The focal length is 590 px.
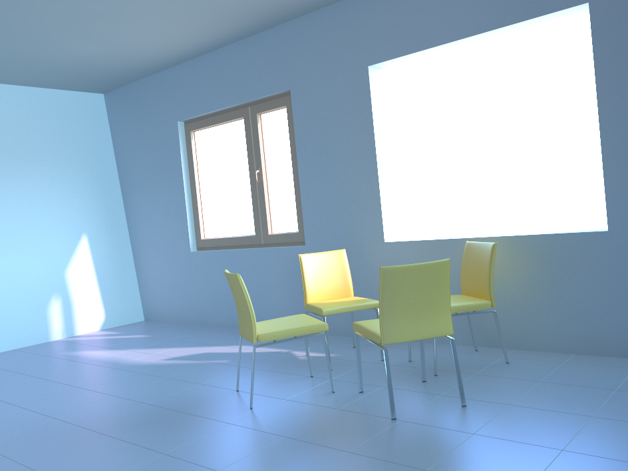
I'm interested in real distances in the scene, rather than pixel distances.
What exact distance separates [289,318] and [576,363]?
161 centimetres

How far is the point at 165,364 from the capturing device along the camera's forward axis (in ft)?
13.7

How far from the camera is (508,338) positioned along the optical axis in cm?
373

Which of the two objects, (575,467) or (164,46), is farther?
(164,46)

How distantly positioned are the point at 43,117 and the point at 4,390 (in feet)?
9.98

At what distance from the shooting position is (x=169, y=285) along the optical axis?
19.6ft

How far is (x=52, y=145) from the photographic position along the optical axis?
19.3ft

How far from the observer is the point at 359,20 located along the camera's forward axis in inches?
166

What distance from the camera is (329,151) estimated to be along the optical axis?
14.8 feet

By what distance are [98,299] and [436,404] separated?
13.7 feet

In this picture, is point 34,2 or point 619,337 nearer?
point 619,337

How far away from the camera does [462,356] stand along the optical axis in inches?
144

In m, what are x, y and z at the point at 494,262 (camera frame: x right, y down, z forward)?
(1.03, 0.15, 3.40)

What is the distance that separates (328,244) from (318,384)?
146cm

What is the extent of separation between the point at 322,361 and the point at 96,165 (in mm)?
3685

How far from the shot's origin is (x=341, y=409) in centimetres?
290

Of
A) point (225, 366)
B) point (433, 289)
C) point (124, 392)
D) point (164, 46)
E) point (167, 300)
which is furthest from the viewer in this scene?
point (167, 300)

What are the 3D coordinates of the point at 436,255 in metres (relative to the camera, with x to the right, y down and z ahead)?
(0.82, 0.14, 4.00)

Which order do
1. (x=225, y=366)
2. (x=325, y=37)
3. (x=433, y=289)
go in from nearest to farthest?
(x=433, y=289), (x=225, y=366), (x=325, y=37)

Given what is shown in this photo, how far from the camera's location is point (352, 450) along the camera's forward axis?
2.39 m

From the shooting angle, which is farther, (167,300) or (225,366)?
(167,300)

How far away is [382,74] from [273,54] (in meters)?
0.99

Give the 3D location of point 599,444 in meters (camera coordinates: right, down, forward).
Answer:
(1.07, 0.78, 2.24)
